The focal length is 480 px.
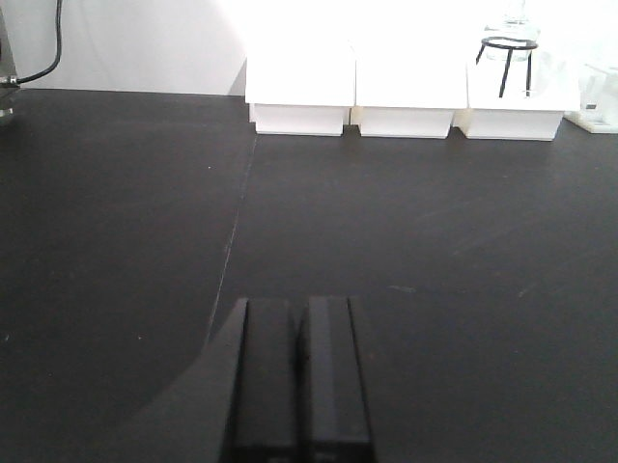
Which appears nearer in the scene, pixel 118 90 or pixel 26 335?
pixel 26 335

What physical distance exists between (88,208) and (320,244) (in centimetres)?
24.0

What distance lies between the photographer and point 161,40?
834 mm

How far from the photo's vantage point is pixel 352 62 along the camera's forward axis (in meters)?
0.674

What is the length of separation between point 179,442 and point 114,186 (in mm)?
506

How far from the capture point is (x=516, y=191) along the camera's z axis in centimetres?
55.3

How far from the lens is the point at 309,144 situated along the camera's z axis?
0.671 metres

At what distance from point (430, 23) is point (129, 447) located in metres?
0.867

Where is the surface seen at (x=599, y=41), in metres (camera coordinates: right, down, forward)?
(0.537, -0.296, 0.840)

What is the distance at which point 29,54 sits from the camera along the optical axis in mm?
845

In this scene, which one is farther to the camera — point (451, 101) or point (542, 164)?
point (451, 101)

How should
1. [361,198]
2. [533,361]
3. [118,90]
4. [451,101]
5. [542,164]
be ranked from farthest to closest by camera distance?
[118,90], [451,101], [542,164], [361,198], [533,361]

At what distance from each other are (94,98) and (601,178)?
776mm

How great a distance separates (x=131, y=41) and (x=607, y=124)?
2.610 ft

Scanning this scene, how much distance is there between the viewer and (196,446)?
2.60 inches

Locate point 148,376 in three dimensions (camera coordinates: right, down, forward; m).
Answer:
(-0.092, 0.105, 0.301)

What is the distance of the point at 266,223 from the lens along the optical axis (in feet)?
1.554

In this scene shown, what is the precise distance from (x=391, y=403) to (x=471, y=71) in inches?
26.61

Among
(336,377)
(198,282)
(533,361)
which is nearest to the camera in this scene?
(336,377)

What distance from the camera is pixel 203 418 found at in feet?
0.238

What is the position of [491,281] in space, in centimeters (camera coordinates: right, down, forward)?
(16.4, 6.0, 39.8)

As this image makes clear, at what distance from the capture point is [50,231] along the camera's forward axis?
449 millimetres

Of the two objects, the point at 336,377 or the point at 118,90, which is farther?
the point at 118,90
